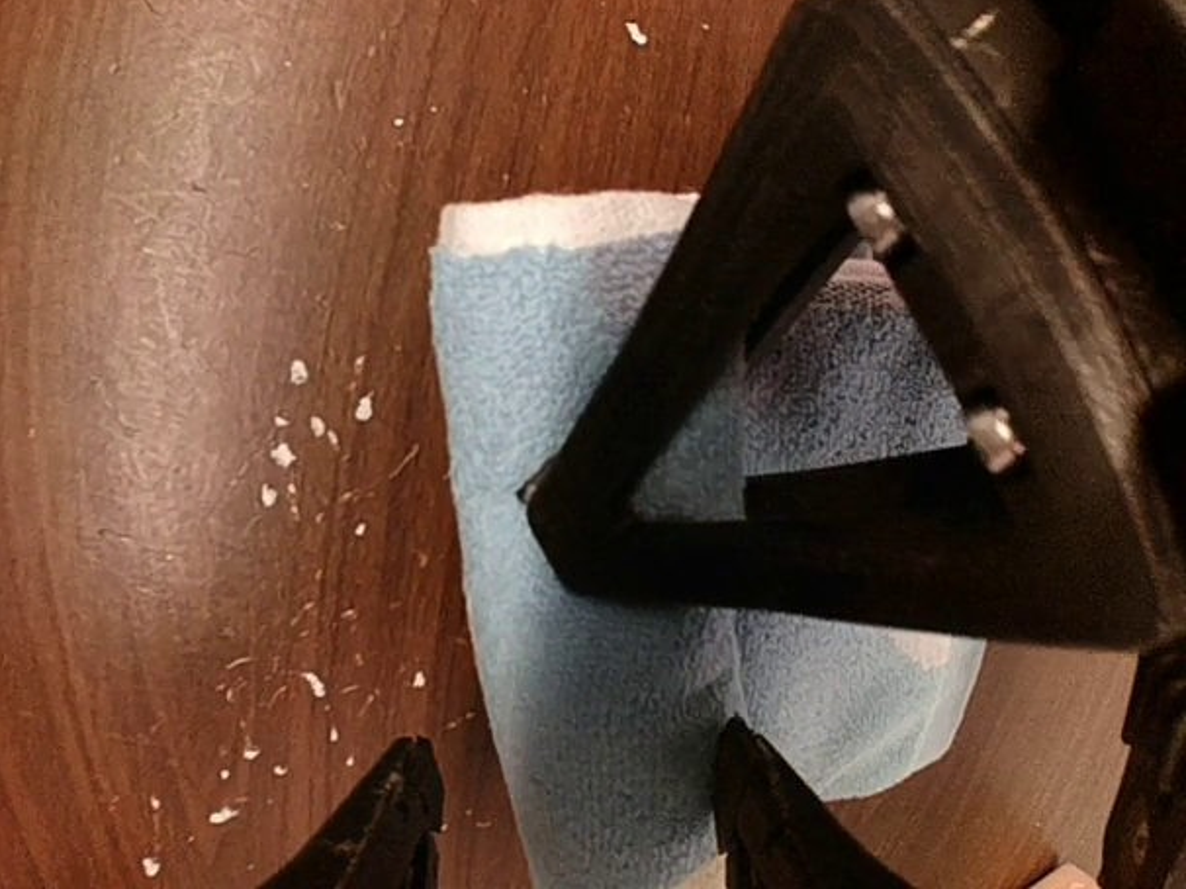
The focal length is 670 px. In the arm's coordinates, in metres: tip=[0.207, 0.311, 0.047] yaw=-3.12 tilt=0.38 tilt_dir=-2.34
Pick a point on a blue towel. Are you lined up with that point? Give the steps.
Blue towel: pixel (609, 698)
Where the gripper would land: (578, 767)
Offset right in the image ~ 0.005 m
Offset up in the image ~ 0.012 m
Image right, in the arm's axes = (cos(yaw), sin(yaw)) = (cos(-3.12), sin(-3.12)) = (-1.000, -0.022)
Image up, in the arm's axes = (-sin(yaw), cos(yaw)) = (0.022, -1.000)
Move = offset right * image right + offset up * image up = 0.005 * (-1.000, -0.022) + 0.012 * (0.022, -1.000) = (-0.005, -0.012) m
Goal = tip + move = (0.207, 0.311) + (-0.005, -0.012) = (0.202, 0.299) m
Length of the move = sqrt((-0.005)**2 + (-0.012)**2) = 0.013 m
Lined up (within 0.02 m)? 0.013 < 0.02, so yes
